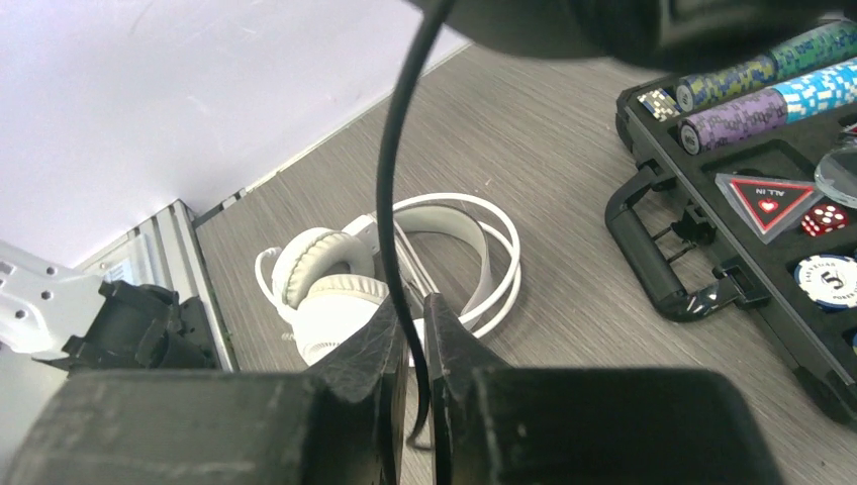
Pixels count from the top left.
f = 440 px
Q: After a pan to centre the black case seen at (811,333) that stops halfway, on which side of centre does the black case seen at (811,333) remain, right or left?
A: Right.
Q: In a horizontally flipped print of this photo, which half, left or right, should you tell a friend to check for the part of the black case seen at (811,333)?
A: Left.
